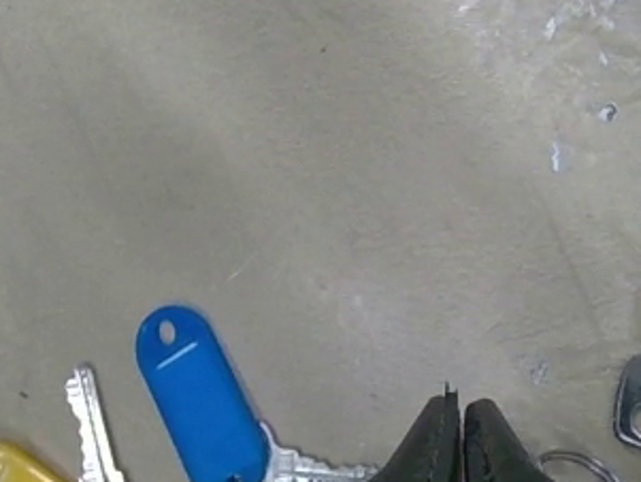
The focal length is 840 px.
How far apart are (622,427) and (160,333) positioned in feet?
0.37

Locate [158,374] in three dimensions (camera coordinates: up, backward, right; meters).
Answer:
(-0.032, -0.209, -0.038)

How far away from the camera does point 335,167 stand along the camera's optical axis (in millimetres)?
188

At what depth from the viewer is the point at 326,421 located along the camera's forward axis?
0.19 m

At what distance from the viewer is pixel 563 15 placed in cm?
16.4

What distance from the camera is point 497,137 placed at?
171mm

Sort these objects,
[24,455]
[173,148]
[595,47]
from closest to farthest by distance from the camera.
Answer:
[595,47]
[173,148]
[24,455]

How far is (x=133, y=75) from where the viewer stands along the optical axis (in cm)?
21.1

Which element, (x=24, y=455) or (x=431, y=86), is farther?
(x=24, y=455)

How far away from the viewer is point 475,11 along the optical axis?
173mm

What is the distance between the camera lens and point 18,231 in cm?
22.9

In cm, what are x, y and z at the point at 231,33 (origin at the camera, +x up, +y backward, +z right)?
(4.6, -19.9, -1.9)

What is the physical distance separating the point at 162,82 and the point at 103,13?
0.076 feet

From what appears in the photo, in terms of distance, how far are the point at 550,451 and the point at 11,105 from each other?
0.16m

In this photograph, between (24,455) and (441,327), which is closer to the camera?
(441,327)

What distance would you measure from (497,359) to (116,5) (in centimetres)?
12.3

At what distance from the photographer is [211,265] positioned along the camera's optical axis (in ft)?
0.67

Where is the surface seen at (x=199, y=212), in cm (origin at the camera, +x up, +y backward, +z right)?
(0.6, -20.4, -2.7)

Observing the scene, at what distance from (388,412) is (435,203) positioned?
0.155 ft

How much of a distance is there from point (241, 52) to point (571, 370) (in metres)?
0.10

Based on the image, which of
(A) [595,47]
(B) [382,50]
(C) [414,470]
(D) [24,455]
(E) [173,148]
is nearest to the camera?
(C) [414,470]

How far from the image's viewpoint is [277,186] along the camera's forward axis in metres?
0.19

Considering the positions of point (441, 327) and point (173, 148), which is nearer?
point (441, 327)
